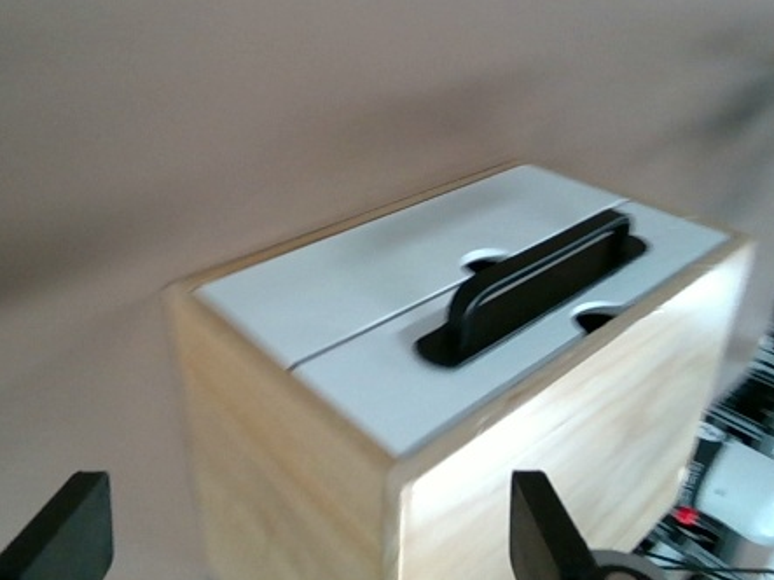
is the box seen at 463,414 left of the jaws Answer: No.
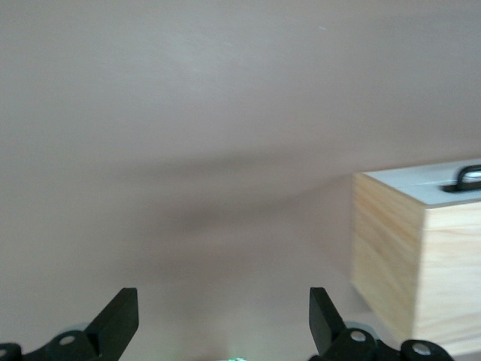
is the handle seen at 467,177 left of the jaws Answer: No.
